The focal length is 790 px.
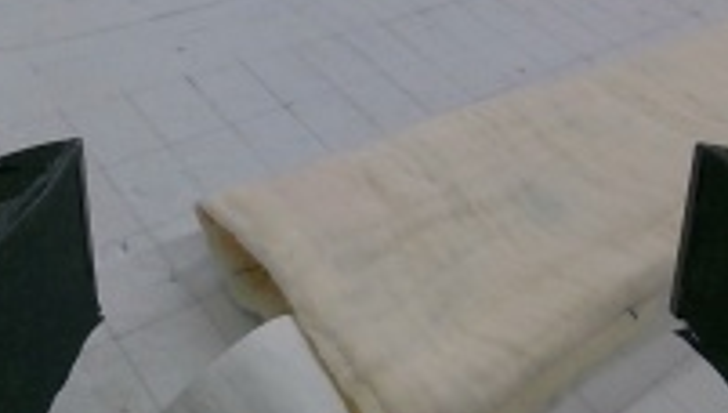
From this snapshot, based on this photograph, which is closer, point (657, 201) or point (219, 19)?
point (657, 201)

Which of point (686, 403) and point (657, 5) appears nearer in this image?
point (686, 403)

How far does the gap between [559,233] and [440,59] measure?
9.6 centimetres

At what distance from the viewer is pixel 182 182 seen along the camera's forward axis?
20.0 centimetres

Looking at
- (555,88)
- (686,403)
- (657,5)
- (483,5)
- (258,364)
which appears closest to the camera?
(258,364)

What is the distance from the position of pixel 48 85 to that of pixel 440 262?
0.401 ft

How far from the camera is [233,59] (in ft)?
0.793

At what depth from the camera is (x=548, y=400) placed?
0.176 metres

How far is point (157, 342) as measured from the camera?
6.52 inches

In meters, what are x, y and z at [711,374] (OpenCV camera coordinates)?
(0.081, 0.039, 0.194)

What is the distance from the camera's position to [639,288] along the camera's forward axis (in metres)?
0.184

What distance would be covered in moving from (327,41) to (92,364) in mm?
140

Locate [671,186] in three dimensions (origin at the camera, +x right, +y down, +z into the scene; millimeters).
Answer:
(80, -6, 212)

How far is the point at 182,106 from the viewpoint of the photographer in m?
0.221

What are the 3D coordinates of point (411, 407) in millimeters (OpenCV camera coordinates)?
(8, 36, 144)

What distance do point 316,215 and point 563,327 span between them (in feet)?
0.187

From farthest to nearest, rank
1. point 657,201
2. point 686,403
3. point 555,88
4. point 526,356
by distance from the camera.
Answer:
point 555,88, point 657,201, point 686,403, point 526,356

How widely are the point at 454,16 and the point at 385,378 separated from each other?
0.587ft

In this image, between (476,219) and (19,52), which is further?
(19,52)

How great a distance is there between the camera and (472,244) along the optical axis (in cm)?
18.2

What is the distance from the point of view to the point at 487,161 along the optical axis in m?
0.207

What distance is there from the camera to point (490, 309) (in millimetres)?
167

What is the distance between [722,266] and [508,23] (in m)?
0.212
